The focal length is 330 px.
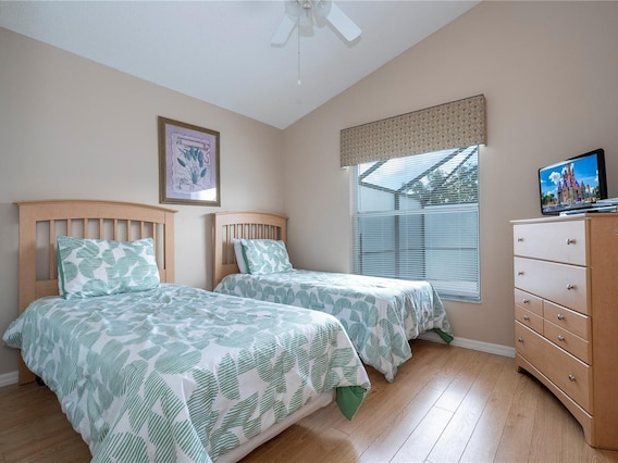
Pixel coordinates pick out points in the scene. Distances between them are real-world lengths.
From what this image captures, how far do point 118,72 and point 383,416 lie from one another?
3.11 m

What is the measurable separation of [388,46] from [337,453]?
3153mm

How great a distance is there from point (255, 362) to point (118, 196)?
6.70 feet

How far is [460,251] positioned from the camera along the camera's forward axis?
9.41ft

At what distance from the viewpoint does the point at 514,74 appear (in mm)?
2550

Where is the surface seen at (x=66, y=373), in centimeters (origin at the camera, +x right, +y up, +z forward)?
(-106, -62, 142)

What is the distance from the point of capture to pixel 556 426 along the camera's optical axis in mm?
1673

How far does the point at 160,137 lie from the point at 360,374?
251 centimetres

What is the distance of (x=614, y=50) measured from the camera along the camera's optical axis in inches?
85.8

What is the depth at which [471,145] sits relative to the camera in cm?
270

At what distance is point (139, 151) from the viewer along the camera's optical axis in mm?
2724

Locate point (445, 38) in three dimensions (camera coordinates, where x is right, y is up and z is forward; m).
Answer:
(1.20, 1.69, 2.87)

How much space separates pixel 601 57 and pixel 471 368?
2320mm

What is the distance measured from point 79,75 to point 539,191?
3515 millimetres

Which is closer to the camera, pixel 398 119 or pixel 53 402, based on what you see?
pixel 53 402

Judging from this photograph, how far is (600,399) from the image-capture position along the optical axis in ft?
4.99

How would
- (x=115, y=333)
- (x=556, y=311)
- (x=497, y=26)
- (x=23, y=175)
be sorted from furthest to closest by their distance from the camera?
(x=497, y=26)
(x=23, y=175)
(x=556, y=311)
(x=115, y=333)

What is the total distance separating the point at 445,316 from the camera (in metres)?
2.82

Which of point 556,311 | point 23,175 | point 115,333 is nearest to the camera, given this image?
point 115,333

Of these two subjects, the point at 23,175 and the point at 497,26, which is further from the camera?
the point at 497,26

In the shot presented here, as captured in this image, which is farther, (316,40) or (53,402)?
(316,40)

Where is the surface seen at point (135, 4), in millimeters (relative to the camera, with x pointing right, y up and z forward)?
(-1129, 1475, 2107)

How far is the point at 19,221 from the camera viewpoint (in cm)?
213
